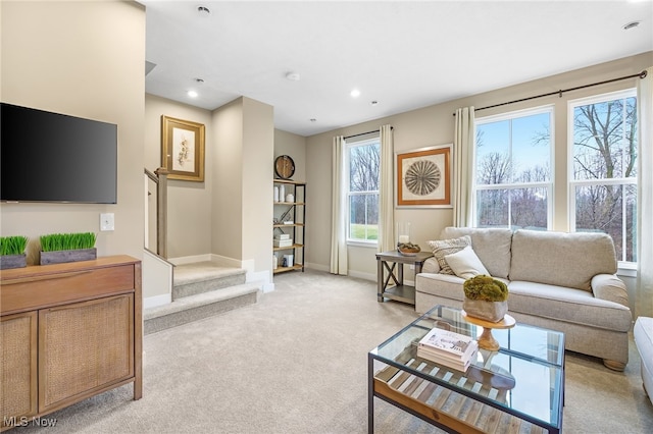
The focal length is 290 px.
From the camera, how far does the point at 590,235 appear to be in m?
2.81

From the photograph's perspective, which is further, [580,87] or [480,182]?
[480,182]

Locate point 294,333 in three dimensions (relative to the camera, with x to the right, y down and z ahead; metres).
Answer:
(-0.31, 1.14, 2.77)

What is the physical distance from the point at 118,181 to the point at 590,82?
4.57 meters

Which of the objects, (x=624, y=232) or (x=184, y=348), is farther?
(x=624, y=232)

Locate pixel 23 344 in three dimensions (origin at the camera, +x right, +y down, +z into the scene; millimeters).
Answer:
(-1549, 656, 1461)

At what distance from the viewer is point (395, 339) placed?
1750 millimetres

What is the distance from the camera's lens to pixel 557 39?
8.37 ft

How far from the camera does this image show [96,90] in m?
2.00

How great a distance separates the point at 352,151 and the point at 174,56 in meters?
3.19

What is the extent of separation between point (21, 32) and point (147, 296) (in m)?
2.23

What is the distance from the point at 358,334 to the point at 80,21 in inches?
128

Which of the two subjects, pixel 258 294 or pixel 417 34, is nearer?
pixel 417 34

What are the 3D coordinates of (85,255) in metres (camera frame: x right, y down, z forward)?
(-1.56, 0.25, 1.84)

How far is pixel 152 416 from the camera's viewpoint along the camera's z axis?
167 centimetres

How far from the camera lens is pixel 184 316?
301 cm

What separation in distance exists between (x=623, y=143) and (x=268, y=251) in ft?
14.3

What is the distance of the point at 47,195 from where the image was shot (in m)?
1.75

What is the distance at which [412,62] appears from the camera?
2.98m

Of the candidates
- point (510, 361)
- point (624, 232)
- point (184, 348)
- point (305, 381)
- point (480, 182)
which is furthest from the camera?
point (480, 182)

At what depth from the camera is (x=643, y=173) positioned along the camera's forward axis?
8.80 ft

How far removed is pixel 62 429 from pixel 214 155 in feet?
11.5

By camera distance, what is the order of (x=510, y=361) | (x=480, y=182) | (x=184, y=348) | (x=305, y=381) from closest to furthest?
(x=510, y=361), (x=305, y=381), (x=184, y=348), (x=480, y=182)
